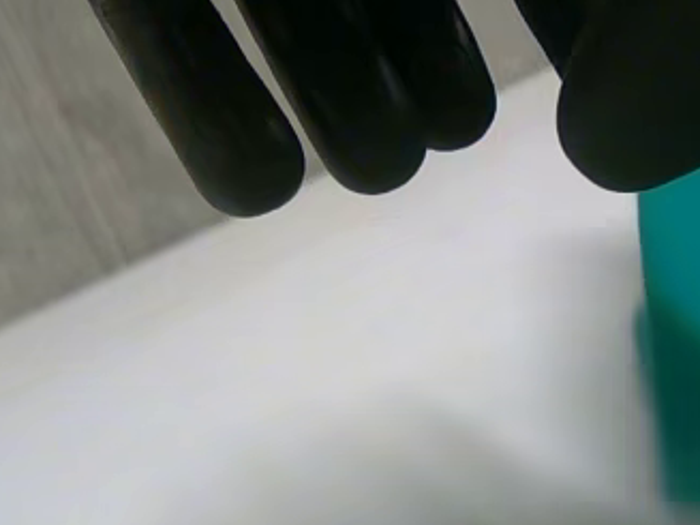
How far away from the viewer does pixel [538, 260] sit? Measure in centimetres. 42.1 centimetres.
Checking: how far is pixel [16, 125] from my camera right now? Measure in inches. 22.9 inches.
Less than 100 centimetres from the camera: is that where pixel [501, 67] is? Yes.
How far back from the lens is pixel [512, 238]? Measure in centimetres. 45.3 centimetres.
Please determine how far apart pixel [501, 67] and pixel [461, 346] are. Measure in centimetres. 41.4 centimetres.
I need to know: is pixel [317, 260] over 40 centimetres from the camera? Yes.
